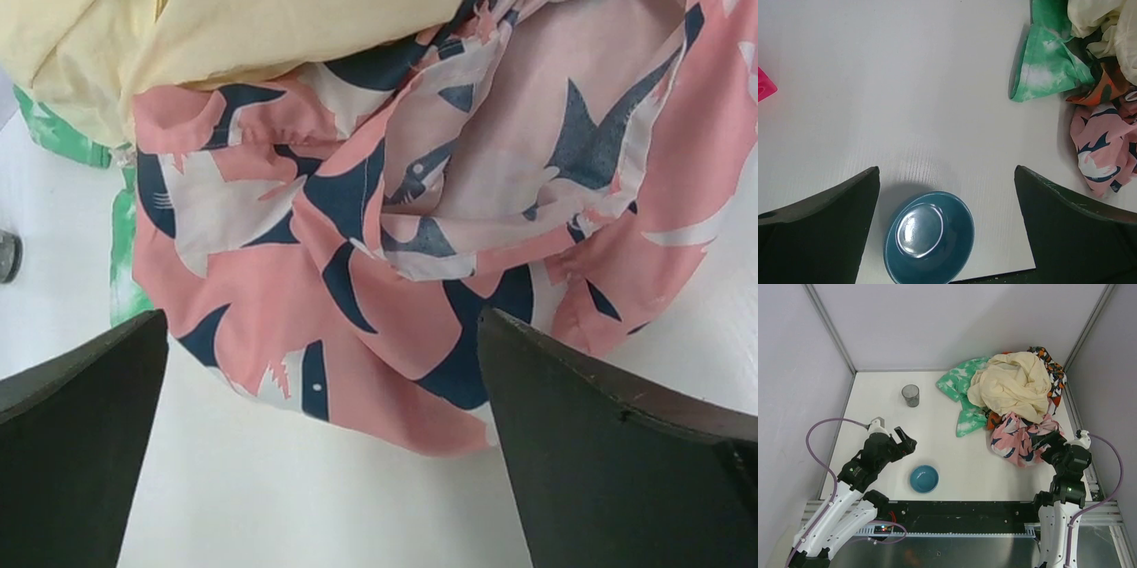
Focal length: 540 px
In the photo, the pink floral cloth at 429,198 is found to the right of the gripper.
Projected onto the approach axis, the distance from the fingertips to the cream-yellow cloth at 222,19 comes to 172mm.
To reach the cream-yellow cloth at 222,19, the hand has to go left.
The pink floral cloth at 429,198 is at a depth of 247mm.
